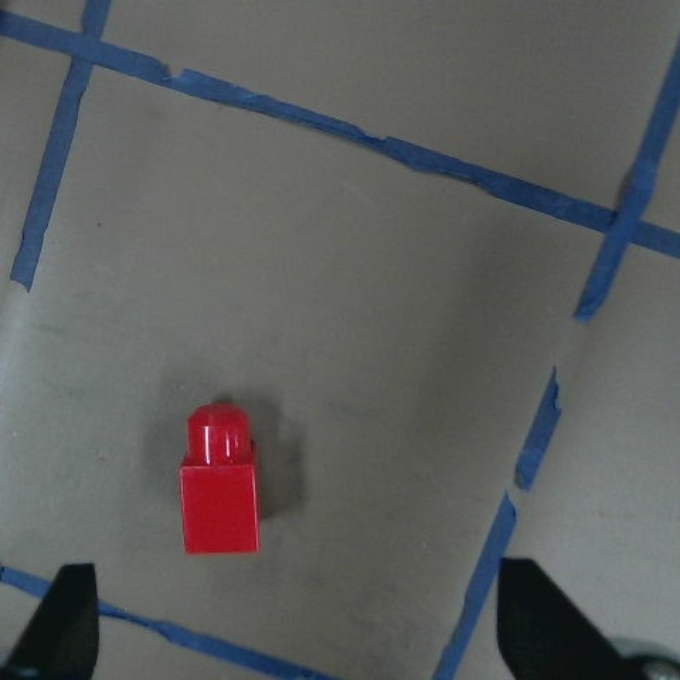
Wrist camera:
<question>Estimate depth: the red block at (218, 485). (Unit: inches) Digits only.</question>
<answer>10.5</answer>
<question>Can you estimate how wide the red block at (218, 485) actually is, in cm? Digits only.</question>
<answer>3.0</answer>
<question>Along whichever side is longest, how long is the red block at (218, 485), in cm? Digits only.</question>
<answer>6.0</answer>
